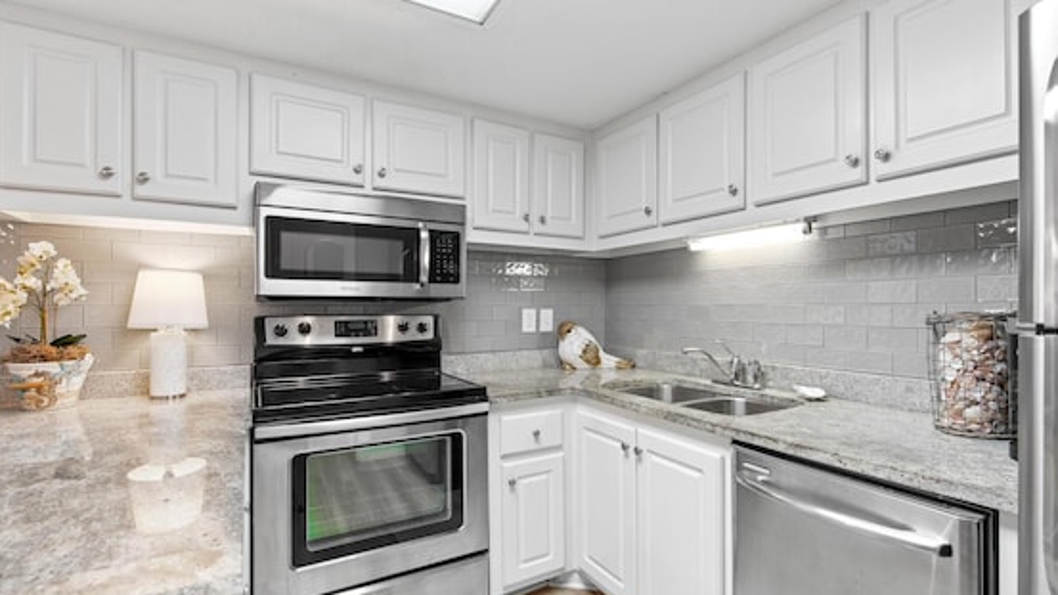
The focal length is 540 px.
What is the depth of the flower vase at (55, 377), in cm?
172.9
